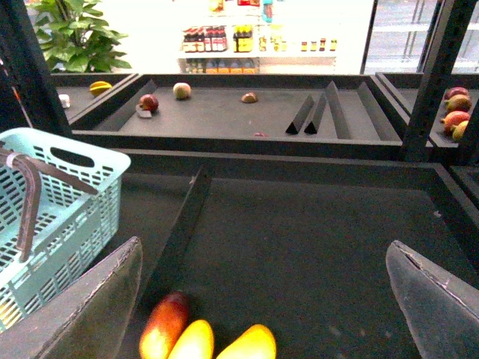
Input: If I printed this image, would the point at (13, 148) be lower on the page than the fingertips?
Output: No
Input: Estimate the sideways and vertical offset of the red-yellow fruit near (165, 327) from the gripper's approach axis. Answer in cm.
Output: Left by 12.0 cm; down by 34.0 cm
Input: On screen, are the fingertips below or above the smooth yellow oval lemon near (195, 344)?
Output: Above
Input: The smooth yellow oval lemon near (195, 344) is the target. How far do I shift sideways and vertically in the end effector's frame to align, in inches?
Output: Left by 2.8 in; down by 13.4 in
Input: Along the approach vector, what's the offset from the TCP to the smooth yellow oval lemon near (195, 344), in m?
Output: 0.174 m
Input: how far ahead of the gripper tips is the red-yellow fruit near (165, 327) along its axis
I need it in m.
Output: 0.200 m
